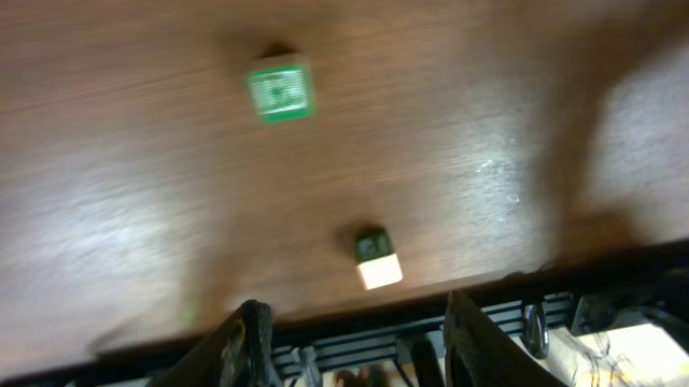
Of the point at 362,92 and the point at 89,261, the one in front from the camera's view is the point at 362,92.
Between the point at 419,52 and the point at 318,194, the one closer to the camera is the point at 419,52.
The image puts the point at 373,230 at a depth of 29.0 centimeters.
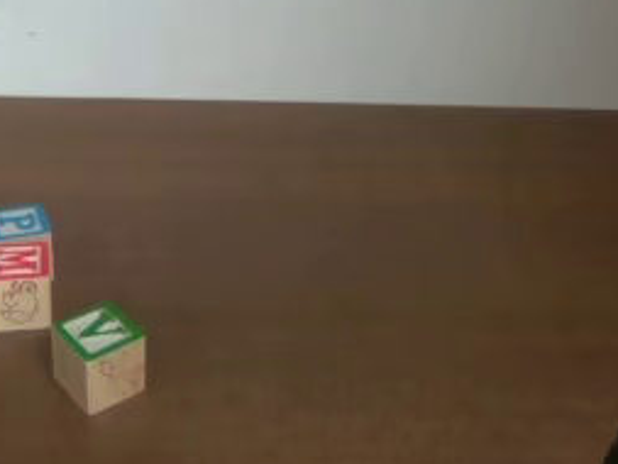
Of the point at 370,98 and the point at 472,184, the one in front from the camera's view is the point at 472,184.
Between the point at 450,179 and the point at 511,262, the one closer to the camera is the point at 511,262.
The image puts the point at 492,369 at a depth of 39.2 centimeters.
